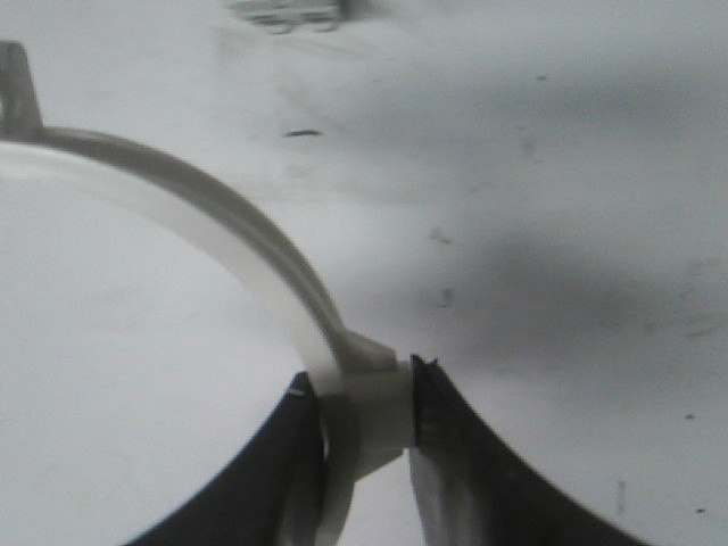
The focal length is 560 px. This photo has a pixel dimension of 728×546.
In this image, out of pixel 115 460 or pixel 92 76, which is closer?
pixel 92 76

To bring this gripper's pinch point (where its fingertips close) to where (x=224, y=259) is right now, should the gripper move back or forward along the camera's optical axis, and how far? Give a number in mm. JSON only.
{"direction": "back", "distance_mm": 21}

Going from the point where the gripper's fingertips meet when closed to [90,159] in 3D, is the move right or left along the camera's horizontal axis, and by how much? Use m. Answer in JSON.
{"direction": "left", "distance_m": 0.046}

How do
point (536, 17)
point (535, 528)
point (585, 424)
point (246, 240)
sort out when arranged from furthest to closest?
point (585, 424), point (536, 17), point (246, 240), point (535, 528)

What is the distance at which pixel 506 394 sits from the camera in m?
0.238

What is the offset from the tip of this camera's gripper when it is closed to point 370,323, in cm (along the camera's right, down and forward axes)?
(0.1, -0.5, 11.9)

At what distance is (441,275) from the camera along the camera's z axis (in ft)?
0.758

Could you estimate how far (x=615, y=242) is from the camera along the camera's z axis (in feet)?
0.741

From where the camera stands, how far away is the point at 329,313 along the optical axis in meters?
0.104

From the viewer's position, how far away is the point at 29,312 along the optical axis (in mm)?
239

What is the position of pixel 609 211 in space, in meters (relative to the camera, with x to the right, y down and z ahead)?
(0.099, -0.019, 0.224)

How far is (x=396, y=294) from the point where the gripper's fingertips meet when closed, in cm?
11.9

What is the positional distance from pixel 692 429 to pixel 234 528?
0.775 ft

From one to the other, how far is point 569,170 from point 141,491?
229 millimetres

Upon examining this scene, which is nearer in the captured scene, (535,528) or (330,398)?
(535,528)

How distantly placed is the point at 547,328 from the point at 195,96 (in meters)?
0.171

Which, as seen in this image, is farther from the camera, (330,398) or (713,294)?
(713,294)

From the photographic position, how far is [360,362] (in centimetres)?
10.5

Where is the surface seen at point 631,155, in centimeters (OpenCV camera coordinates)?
(10.5, -4.1, 21.9)

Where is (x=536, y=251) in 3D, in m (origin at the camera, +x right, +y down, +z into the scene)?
(0.071, -0.003, 0.228)

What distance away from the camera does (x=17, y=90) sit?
3.77 inches

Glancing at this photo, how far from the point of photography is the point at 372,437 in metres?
0.104

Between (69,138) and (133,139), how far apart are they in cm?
13.8

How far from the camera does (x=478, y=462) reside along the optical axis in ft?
0.257

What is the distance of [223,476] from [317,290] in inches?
1.55

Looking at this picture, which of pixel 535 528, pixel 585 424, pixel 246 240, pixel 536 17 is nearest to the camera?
pixel 535 528

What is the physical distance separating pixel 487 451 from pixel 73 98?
0.214 metres
